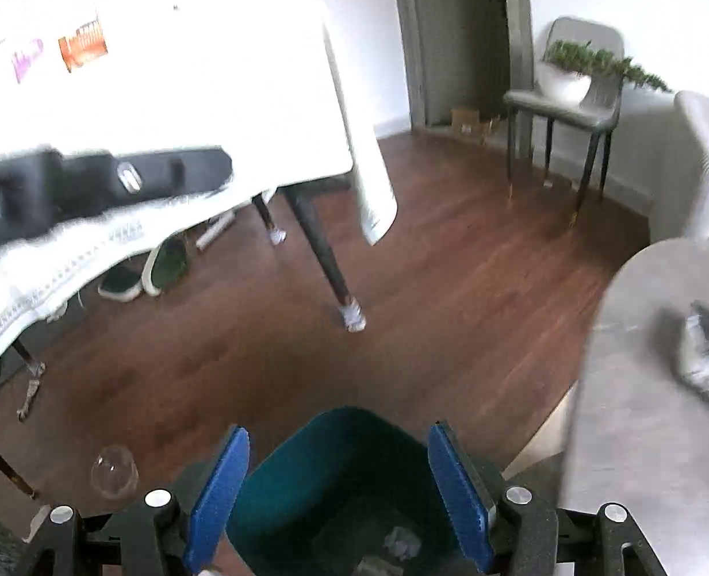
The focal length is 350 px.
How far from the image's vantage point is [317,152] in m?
0.504

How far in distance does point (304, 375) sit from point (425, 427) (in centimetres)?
30.3

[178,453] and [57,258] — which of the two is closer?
[57,258]

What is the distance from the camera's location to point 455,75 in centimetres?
201.7

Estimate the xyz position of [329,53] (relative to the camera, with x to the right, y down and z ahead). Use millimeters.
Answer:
(-32, -357, 446)

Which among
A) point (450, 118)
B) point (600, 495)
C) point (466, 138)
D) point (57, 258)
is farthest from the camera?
point (450, 118)

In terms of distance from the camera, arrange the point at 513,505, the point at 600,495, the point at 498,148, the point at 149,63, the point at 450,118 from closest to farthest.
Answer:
the point at 513,505
the point at 600,495
the point at 149,63
the point at 498,148
the point at 450,118

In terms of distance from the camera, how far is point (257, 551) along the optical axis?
0.331 meters

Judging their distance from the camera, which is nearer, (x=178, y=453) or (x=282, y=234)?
(x=178, y=453)

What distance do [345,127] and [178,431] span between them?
28.43 inches

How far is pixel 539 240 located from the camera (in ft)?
3.587

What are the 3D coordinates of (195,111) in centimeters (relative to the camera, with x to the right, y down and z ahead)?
(-20.3, -24.1, 39.4)

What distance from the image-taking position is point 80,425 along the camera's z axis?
71.9cm

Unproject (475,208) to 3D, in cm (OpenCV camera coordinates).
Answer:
(46.3, -31.1, 128.0)

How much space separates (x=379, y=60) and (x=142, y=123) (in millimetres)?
1932

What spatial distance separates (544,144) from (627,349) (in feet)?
5.796

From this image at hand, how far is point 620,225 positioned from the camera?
1137 mm

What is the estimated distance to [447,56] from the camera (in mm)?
1920

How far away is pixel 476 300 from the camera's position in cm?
90.3

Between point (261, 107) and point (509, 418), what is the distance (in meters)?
0.709

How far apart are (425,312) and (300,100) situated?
608 mm

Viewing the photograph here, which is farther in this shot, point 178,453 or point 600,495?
point 178,453

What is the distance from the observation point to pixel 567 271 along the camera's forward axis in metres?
0.956
